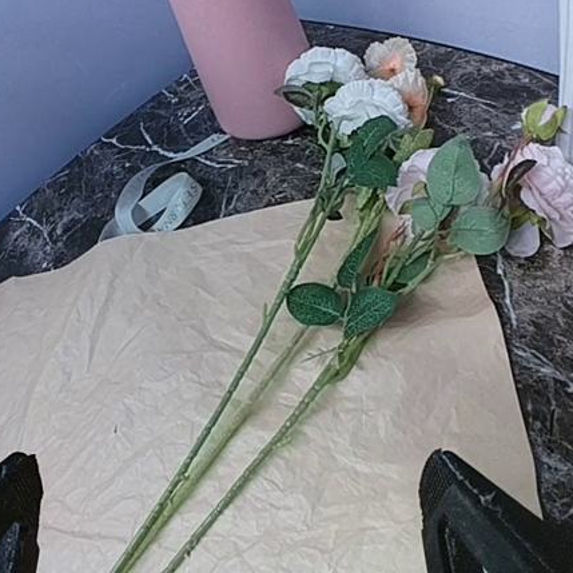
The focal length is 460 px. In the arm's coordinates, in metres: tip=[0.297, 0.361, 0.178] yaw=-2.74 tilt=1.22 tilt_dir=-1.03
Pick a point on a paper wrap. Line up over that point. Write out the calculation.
Paper wrap: pixel (95, 365)
Spot straight below the gripper: (345, 545)
Error right in the picture ≈ -0.186 m
Error up in the picture ≈ 0.152 m
Picture right, in the arm's axes = (cos(yaw), sin(yaw)) = (cos(-2.74), sin(-2.74)) = (-0.920, -0.391)
Picture up, in the arm's axes = (-sin(yaw), cos(yaw)) = (0.391, -0.920)
Move = error right × picture right + error up × picture up = -0.186 × (-0.920, -0.391) + 0.152 × (0.391, -0.920) = (0.231, -0.067) m
Goal = tip + move = (0.297, 0.361) + (0.231, -0.067) = (0.528, 0.294) m
Distance to move = √(0.231² + (-0.067)²) = 0.241 m
Already lined up (within 0.02 m)? 0.241 ≥ 0.02, so no
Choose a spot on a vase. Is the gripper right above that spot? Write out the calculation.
Vase: pixel (239, 26)
Spot straight below the gripper: (345, 545)
Error right in the picture ≈ -0.002 m
Error up in the picture ≈ 0.370 m
Picture right, in the arm's axes = (cos(yaw), sin(yaw)) = (cos(-2.74), sin(-2.74)) = (-0.920, -0.391)
Picture up, in the arm's axes = (-sin(yaw), cos(yaw)) = (0.391, -0.920)
Move = error right × picture right + error up × picture up = -0.002 × (-0.920, -0.391) + 0.370 × (0.391, -0.920) = (0.147, -0.340) m
Goal = tip + move = (0.297, 0.361) + (0.147, -0.340) = (0.444, 0.021) m
Distance to move = √(0.147² + (-0.340)²) = 0.370 m
Lined up (within 0.02 m)? 0.370 ≥ 0.02, so no
